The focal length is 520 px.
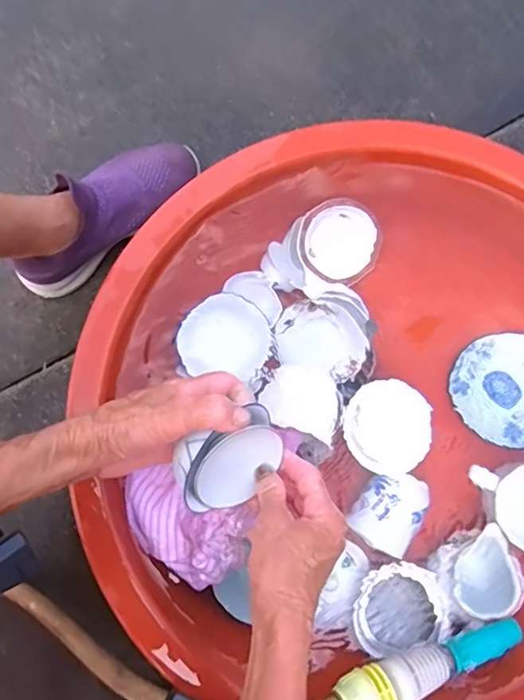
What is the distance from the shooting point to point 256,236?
0.50 m

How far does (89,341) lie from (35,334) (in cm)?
21.6

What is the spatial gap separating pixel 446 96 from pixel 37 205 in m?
0.52

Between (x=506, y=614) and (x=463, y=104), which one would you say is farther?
(x=463, y=104)

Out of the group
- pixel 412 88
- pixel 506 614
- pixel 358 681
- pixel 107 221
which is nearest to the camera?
pixel 358 681

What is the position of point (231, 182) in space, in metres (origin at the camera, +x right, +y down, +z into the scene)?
(-0.028, -0.152, 0.471)

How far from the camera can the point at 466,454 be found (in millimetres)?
515

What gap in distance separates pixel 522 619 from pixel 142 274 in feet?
1.50

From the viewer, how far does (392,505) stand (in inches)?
19.00

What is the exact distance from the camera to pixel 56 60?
67.8 cm

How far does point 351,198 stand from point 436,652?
0.41 meters

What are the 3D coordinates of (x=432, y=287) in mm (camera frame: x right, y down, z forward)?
(173, -63, 528)

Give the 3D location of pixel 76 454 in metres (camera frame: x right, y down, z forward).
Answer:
(-0.122, 0.069, 0.342)

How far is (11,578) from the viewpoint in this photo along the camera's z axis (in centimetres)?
32.1

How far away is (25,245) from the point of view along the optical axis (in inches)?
20.43

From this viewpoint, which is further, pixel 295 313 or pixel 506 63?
pixel 506 63

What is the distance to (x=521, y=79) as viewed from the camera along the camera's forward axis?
67.8 centimetres

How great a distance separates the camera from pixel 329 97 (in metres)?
0.67

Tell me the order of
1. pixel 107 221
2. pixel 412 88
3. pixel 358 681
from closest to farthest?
pixel 358 681, pixel 107 221, pixel 412 88

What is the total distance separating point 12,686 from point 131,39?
76.9cm

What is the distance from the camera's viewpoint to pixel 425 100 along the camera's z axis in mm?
677

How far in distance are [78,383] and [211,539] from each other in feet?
0.58
